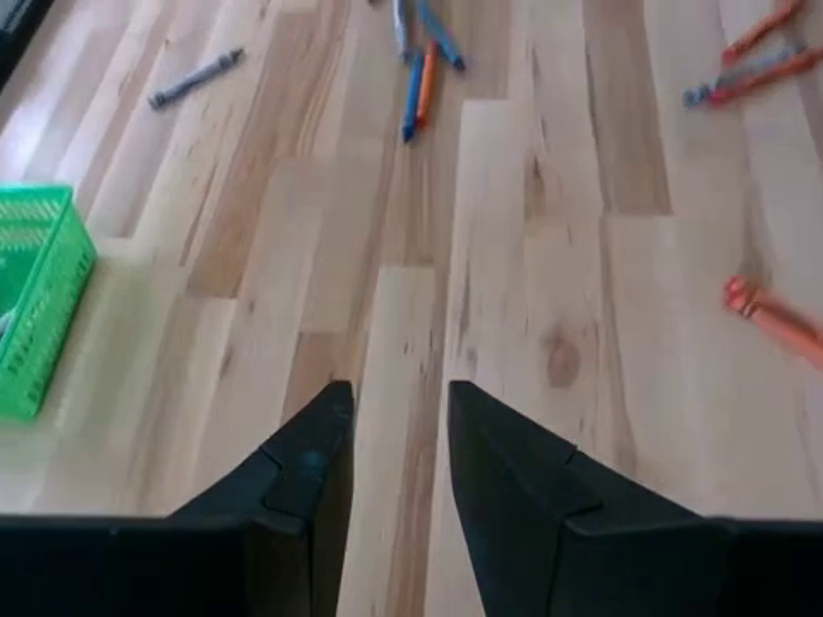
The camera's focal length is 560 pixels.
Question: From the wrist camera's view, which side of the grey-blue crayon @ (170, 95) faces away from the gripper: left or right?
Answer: left

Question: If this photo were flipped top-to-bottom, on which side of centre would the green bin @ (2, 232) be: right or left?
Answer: left

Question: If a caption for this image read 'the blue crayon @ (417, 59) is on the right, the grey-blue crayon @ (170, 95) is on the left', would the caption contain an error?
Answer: no

